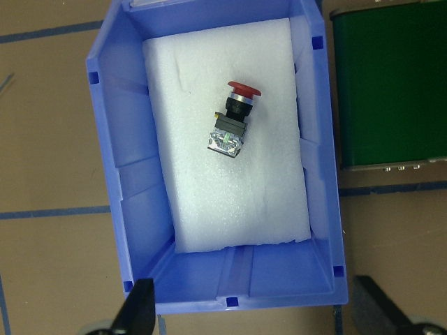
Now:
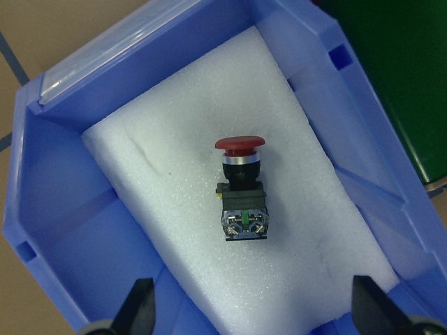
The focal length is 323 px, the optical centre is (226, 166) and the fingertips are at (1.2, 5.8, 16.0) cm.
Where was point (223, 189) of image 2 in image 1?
[220, 114]
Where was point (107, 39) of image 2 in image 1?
out of view
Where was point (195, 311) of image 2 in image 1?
[164, 195]
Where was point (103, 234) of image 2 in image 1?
[132, 106]
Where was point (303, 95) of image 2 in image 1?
[298, 74]
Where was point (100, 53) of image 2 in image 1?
out of view
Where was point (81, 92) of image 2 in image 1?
[159, 10]
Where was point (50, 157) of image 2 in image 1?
[122, 42]
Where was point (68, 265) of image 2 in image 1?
[110, 102]
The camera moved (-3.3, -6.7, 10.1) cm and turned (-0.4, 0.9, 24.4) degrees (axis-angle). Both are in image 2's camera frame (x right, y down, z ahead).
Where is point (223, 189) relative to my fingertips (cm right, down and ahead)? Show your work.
In image 1: (220, 114)
Lens distortion: small
Without the rotation = (220, 114) rotated by (0.4, -0.9, -24.4) degrees = (194, 120)
Shift in y = 120 - 189 = -69 px
Pixels from centre = 120 - 166 = -46 px
Depth = (focal length · move down - pixels from centre · move ahead) / shift = (323 · (-6.7) - (-46) · 10.1) / (-69) = (-2164.1 - (-464.6)) / (-69) = -1699.5 / (-69) = 24.6 cm
Right of the camera = (x - centre x) · depth / focal length = (223 - 226) · 24.6 / 323 = -0.2 cm
Down from the camera = (y - centre y) · depth / focal length = (189 - 166) · 24.6 / 323 = 1.8 cm
From the fingertips = (right, down, depth) - fingertips = (-0.2, 1.8, 24.6) - (1.2, 5.8, 16.0) = (-1.4, -4.0, 8.6) cm
Between the fingers? no
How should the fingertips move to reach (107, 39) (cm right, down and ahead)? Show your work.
In image 1: out of view, so can't triangulate
Depth ≈ 22.7 cm
Right of the camera = (x - centre x) · depth / focal length = (107 - 226) · 22.7 / 323 = -8.4 cm
Down from the camera = (y - centre y) · depth / focal length = (39 - 166) · 22.7 / 323 = -8.9 cm
From the fingertips = (right, down, depth) - fingertips = (-8.4, -8.9, 22.7) - (1.2, 5.8, 16.0) = (-9.6, -14.7, 6.7) cm
Between the fingers? no
